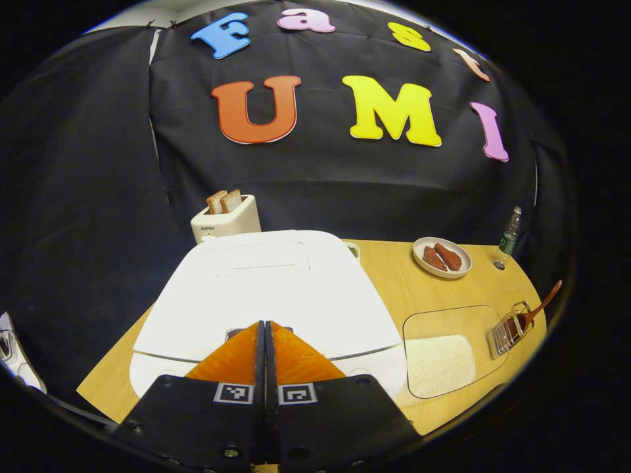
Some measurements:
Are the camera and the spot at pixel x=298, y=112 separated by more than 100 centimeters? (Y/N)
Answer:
N
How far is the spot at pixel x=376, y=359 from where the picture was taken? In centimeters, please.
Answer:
12.4 centimeters
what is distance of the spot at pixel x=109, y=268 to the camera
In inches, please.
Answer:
18.0 inches
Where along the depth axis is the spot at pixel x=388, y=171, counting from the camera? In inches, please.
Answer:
25.5 inches
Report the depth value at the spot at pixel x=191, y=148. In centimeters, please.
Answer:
58.1 centimeters
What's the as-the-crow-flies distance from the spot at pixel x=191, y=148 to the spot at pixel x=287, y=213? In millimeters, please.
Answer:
439 millimeters
